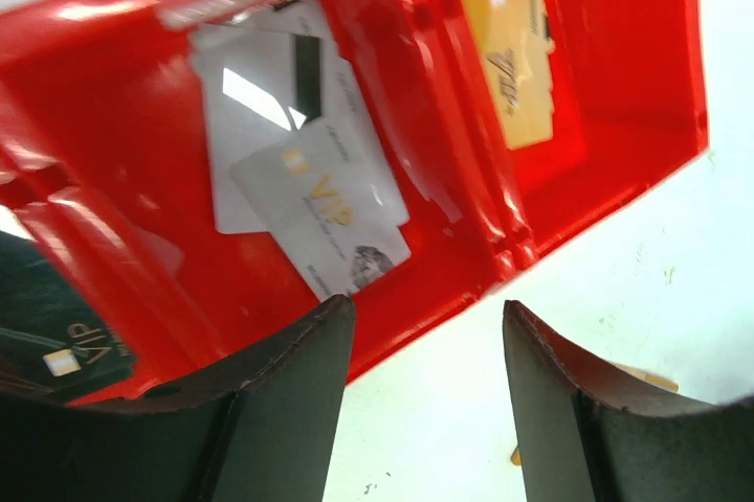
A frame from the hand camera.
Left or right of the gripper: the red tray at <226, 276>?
Left.
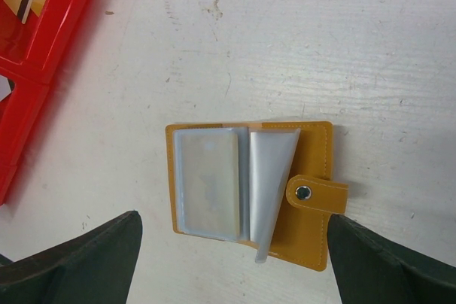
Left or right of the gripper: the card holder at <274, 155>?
Right.
